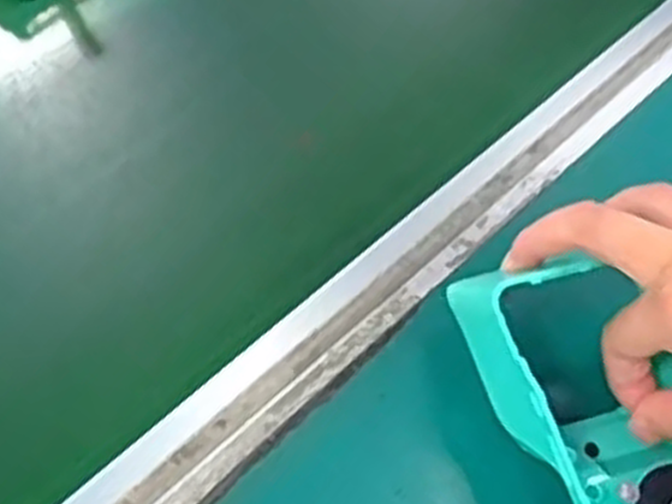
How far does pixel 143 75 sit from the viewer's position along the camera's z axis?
21.87 inches

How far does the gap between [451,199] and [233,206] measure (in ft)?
0.533

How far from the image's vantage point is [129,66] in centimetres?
55.4

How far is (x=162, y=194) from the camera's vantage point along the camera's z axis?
21.67 inches

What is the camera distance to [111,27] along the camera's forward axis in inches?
21.97

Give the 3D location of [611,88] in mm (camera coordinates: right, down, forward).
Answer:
(145, -88, 506)

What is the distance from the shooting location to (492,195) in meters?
0.459

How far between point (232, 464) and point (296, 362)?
2.16 inches

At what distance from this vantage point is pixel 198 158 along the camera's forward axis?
22.07 inches

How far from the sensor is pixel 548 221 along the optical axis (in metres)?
0.353

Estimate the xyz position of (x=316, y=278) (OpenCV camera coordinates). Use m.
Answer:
(-0.013, 0.016, 0.567)

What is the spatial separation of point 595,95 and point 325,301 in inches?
7.75

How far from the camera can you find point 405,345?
393 millimetres

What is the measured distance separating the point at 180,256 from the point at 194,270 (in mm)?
11

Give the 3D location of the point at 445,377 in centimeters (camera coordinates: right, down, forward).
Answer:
(4.3, 5.0, 38.4)

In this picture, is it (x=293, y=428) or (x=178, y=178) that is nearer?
(x=293, y=428)

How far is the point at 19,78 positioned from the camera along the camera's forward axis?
1.741ft

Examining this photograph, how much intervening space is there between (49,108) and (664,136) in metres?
0.344

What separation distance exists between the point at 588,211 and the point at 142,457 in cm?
19.5
